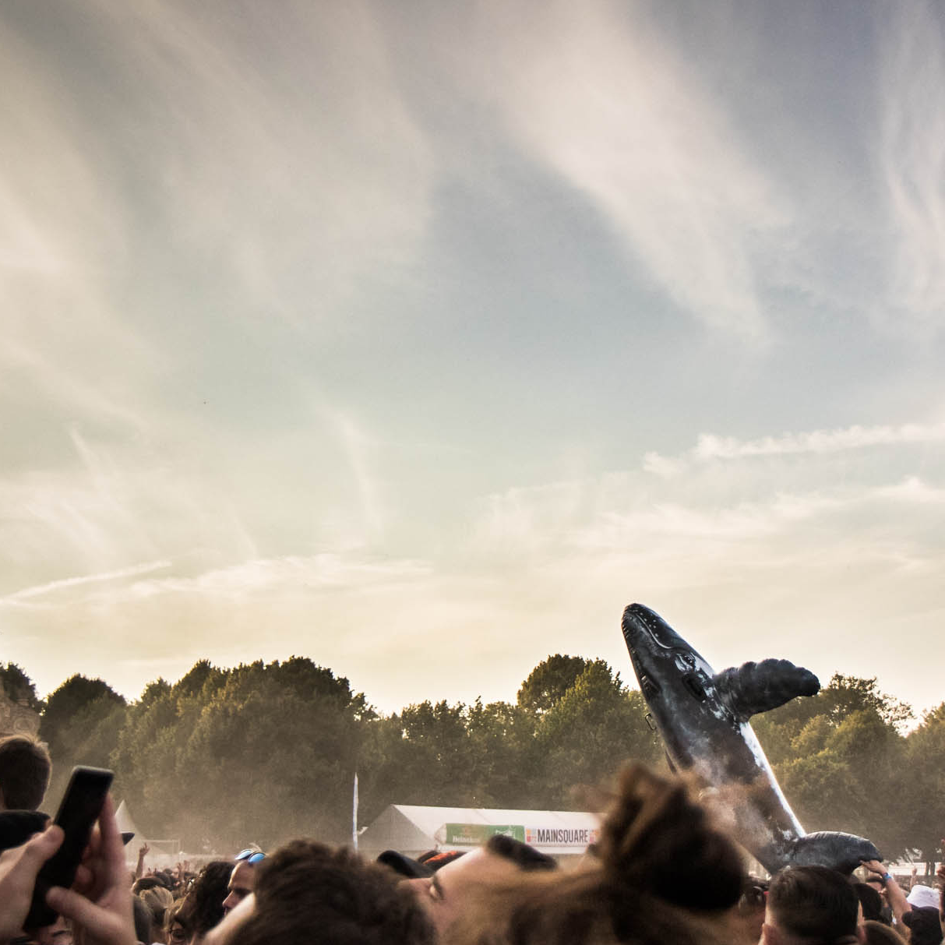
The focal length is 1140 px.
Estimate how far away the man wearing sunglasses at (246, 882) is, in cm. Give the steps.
Endpoints: (250, 849), (225, 916)
True size ~ 37.8 cm
Size in pixels = sqrt((250 - 225)**2 + (916 - 849)**2) = 72 px
Depth = focal length * true size / size in pixels = 1140 * 37.8 / 72 = 598.5 cm
